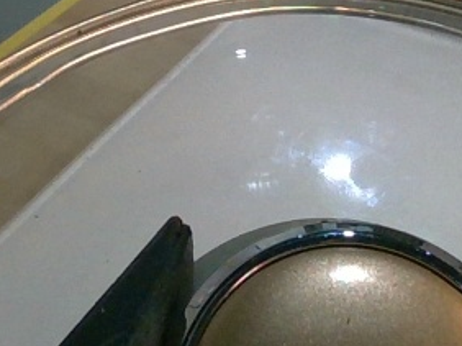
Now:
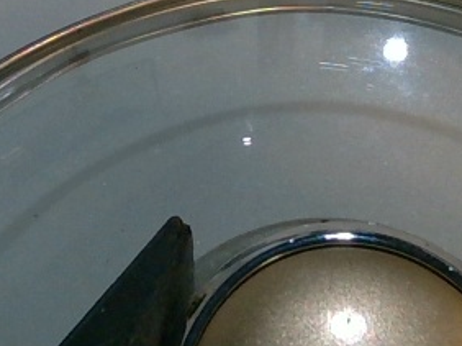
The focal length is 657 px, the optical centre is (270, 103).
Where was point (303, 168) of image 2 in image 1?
out of view
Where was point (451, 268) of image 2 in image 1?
on the gripper
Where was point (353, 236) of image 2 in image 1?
moved
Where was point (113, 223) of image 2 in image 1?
out of view
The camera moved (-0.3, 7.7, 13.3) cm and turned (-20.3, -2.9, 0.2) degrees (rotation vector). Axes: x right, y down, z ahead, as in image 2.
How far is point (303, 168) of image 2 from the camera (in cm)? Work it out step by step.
In image 1: out of view, so can't triangulate
Depth by eye ~ 19.1 cm
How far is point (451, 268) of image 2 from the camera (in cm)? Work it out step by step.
In image 1: it moves with the camera, so can't triangulate
Depth by eye ~ 8.1 cm
